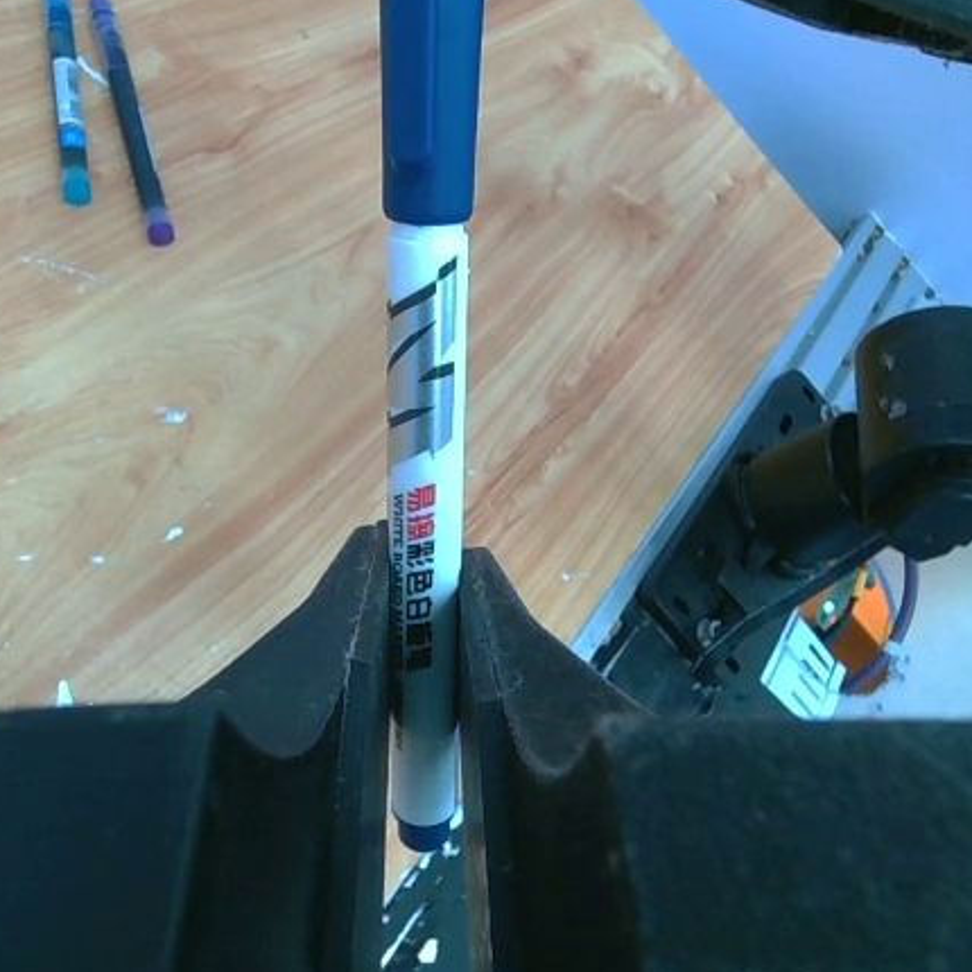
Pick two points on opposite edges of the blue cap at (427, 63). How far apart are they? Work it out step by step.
Actual size ~ 1.1 cm
Opposite edges: (383, 63), (480, 63)
Size in the image = 480 - 383 = 97 px
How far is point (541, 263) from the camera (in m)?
0.438
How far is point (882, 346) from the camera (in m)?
0.355
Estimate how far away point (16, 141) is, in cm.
31.9
